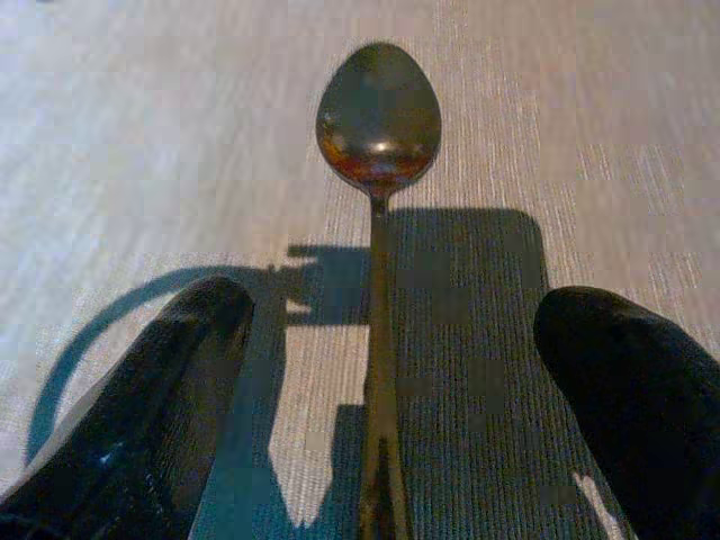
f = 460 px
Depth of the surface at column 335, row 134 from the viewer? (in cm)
Its depth is about 14.2 centimetres.
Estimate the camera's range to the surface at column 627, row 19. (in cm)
Roughly 17.5 centimetres from the viewpoint.
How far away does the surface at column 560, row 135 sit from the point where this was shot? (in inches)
Approximately 5.8 inches.
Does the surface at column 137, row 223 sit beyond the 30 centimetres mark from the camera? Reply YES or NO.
NO
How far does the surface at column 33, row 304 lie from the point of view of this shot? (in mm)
Estimated at 122 millimetres.
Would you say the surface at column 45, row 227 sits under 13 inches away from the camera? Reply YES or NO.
YES
